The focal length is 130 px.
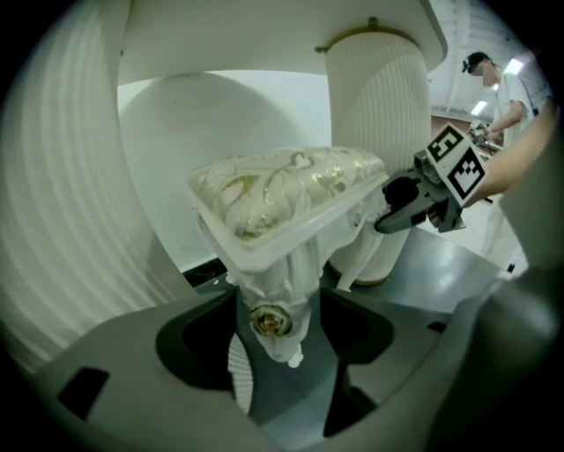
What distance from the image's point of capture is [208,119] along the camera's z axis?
0.301 metres

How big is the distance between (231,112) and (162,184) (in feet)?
0.999

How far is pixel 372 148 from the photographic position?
23.3 cm

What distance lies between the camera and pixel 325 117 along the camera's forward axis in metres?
0.516

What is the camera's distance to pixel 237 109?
331 mm

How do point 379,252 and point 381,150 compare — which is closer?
point 381,150

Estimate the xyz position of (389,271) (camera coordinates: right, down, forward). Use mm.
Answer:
(371, 157, 378)

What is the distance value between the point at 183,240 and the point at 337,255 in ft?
1.773

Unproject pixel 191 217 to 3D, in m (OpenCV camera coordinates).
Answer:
(-0.308, -0.030, 0.401)

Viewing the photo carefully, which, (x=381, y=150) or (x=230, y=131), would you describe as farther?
(x=230, y=131)

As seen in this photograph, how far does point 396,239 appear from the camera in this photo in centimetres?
29.2

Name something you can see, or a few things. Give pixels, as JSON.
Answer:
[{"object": "gold-patterned cushion", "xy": [283, 191]}, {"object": "person", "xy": [506, 83]}, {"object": "carved white leg", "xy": [275, 304]}]

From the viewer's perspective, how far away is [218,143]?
0.353m

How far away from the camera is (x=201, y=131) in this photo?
309 millimetres

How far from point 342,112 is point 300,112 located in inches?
11.28

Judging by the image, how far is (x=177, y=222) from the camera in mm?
381

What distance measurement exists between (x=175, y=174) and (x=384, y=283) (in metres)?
0.789

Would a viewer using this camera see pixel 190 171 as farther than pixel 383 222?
Yes
